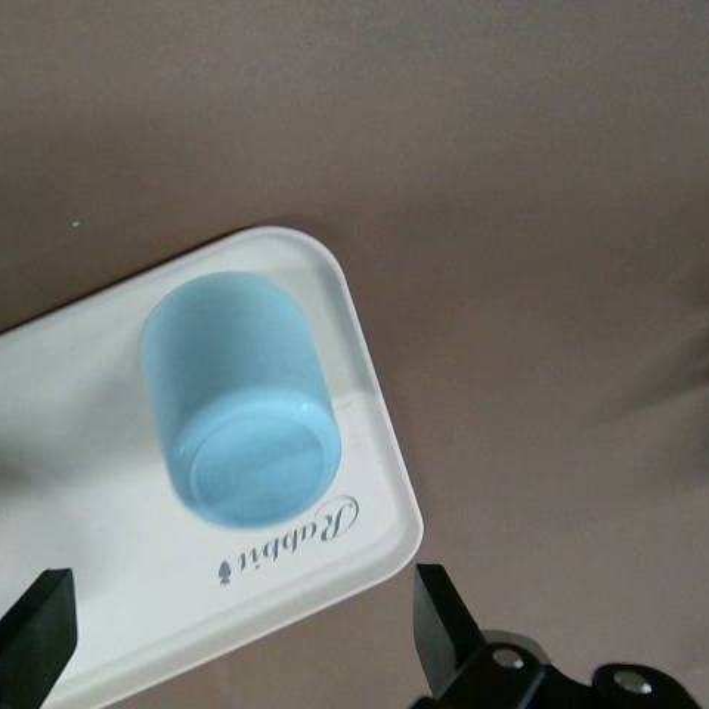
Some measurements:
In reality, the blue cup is 5.7cm wide.
